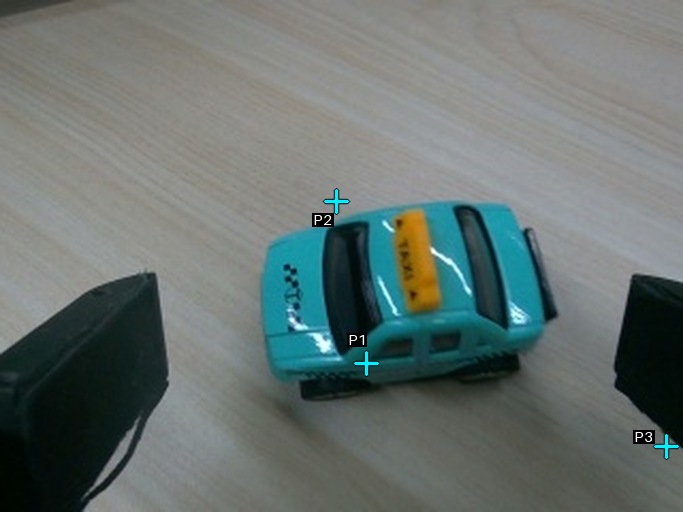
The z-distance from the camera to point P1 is 9.9 centimetres.
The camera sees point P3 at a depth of 10.9 centimetres.
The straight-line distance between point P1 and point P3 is 7.6 centimetres.
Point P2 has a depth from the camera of 13.9 centimetres.
